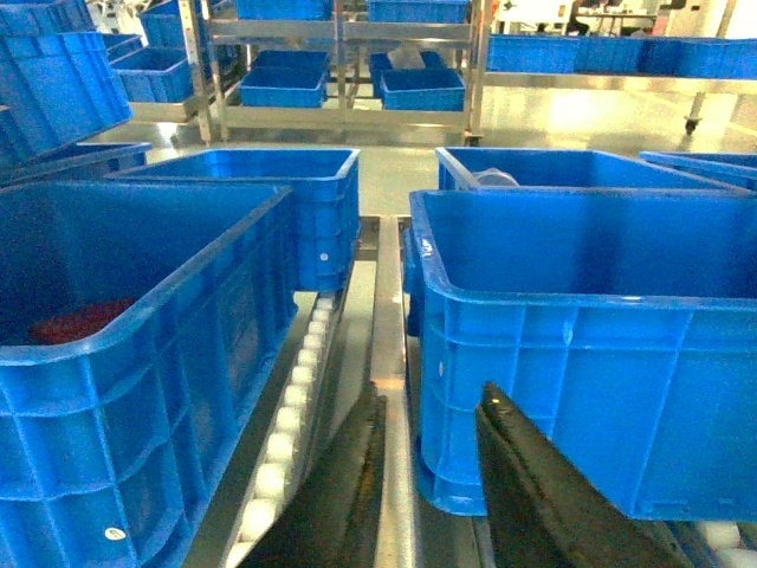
How far sideways, vertically and forward or back is the white roller at 722,535 from the tool tip? Answer in metres.
That's 0.220 metres right, 0.243 metres down and 0.124 metres forward.
how much do we shift the wrist sideways to center the fingers on the blue box at 603,304
Answer in metres.
Roughly 0.105 metres right.
